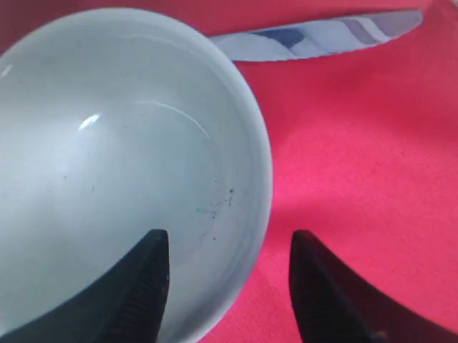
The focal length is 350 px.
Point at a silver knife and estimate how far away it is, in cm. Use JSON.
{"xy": [315, 39], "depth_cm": 16.4}
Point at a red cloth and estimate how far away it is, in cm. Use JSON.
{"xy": [358, 143], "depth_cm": 15.5}
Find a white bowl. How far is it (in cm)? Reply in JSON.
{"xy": [115, 164], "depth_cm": 17.2}
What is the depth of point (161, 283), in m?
0.108
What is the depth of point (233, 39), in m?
0.172
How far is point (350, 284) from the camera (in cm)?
8.3
